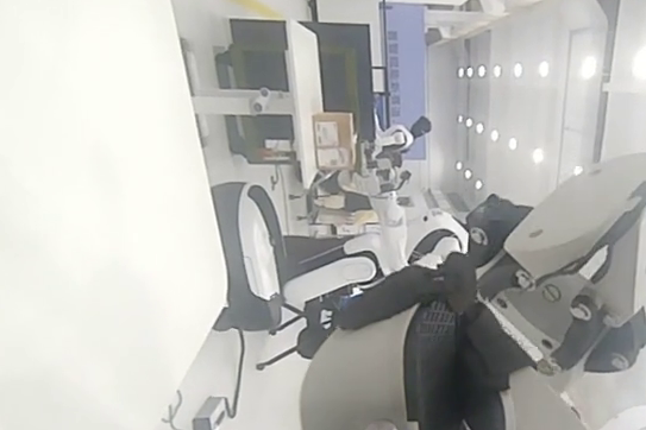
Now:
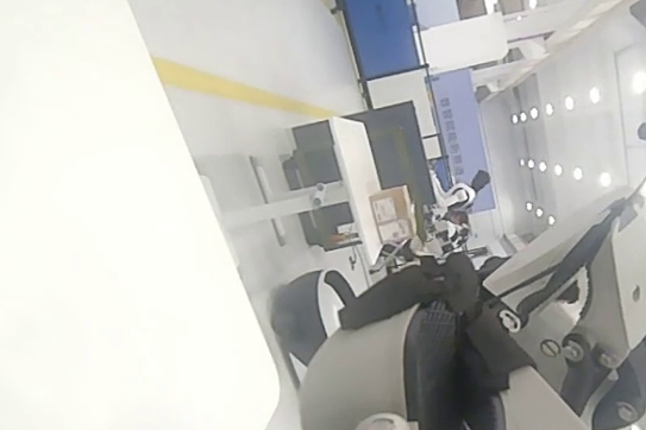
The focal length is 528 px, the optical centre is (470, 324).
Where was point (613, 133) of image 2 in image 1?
[554, 111]
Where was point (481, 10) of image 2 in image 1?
out of view
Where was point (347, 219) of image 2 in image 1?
[284, 134]
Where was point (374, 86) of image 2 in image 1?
out of view
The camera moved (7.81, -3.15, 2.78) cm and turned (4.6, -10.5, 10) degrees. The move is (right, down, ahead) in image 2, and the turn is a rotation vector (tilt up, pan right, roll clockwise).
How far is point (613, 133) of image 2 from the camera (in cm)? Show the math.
In image 1: (554, 111)
Lens distortion: small
Without the rotation = (554, 111) rotated by (-4.6, 10.5, -10) degrees = (617, 132)
Parallax in x = 617 − 613 = 4 px, too small to triangulate
Estimated depth ≈ 669.6 cm
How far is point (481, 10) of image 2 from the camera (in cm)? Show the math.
In image 1: out of view, so can't triangulate
Estimated depth ≈ 624.6 cm
